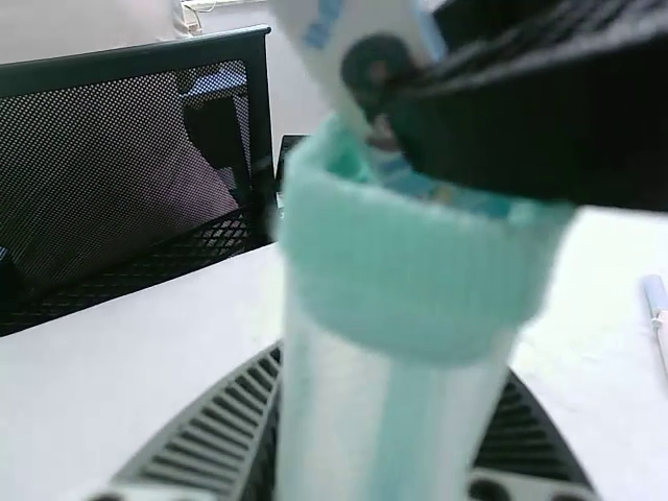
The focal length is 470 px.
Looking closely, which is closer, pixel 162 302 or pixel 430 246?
pixel 430 246

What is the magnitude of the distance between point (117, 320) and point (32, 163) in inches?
9.55

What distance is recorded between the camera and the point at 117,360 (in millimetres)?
363

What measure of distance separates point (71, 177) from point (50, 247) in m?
0.103

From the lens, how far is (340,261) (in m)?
0.066

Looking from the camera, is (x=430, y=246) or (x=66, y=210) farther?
(x=66, y=210)

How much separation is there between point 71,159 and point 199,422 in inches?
21.50

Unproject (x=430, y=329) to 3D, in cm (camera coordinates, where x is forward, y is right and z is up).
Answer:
(6.5, 1.3, -1.0)

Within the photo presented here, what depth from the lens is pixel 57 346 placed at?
0.391 meters

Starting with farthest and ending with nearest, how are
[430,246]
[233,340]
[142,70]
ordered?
[142,70] > [233,340] > [430,246]

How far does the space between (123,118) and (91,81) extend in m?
0.056

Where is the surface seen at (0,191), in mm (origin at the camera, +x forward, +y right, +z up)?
(528, -373, 69)

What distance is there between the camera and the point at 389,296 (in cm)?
6.4

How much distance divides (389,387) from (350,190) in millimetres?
30

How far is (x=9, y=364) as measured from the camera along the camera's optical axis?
38.0 cm

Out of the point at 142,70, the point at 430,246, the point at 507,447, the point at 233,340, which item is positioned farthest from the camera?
the point at 142,70

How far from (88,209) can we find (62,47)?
7.90 inches

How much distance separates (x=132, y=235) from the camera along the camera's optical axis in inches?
24.78

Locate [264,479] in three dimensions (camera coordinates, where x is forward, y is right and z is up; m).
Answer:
(0.083, -0.012, -0.040)

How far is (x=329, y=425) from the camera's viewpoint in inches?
3.05

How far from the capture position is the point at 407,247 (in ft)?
0.201

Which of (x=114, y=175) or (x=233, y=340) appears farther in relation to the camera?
(x=114, y=175)

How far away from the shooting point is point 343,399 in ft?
0.244
